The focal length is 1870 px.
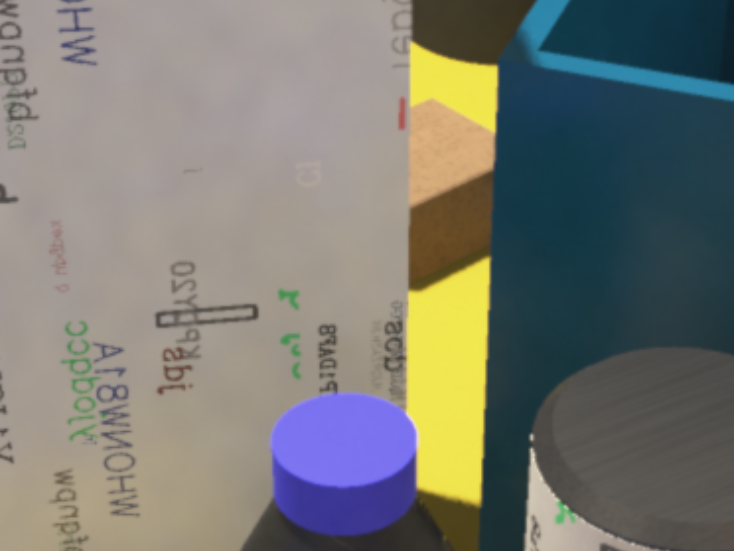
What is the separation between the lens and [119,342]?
0.449 m

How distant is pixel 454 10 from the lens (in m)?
0.770

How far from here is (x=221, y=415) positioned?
466mm

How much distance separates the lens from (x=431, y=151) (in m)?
0.658

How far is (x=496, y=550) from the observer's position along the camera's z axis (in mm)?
504

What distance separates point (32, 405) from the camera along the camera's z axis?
45.6 centimetres
